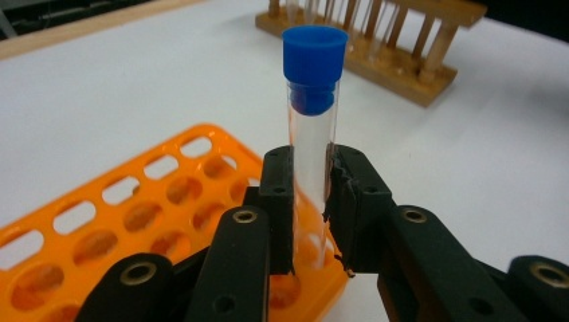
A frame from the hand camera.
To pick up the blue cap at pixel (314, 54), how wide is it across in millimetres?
13 mm
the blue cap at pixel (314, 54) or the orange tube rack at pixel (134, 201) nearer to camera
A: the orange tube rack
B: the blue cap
B
